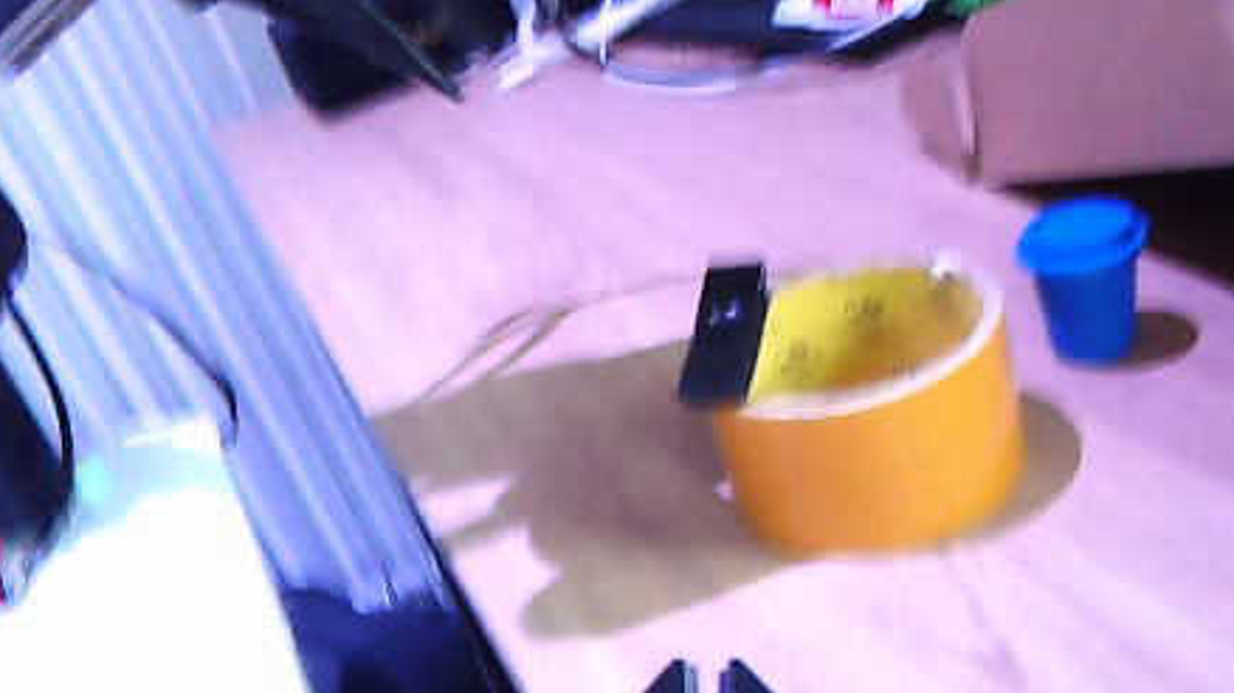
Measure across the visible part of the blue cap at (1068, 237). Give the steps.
Physical span ≈ 3.6 cm
Edges: (1019, 247), (1146, 222)
Span in the image = sqrt((1146 - 1019)^2 + (247 - 222)^2) = 129 px
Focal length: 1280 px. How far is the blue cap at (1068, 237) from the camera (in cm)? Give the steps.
Distance = focal length * physical span / span in the image = 1280 * 3.6 / 129 = 35.7 cm
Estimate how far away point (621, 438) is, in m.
0.437
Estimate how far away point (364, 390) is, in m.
0.528
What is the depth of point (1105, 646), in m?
0.296
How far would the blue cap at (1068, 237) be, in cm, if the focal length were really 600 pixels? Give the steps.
Distance = focal length * physical span / span in the image = 600 * 3.6 / 129 = 16.7 cm
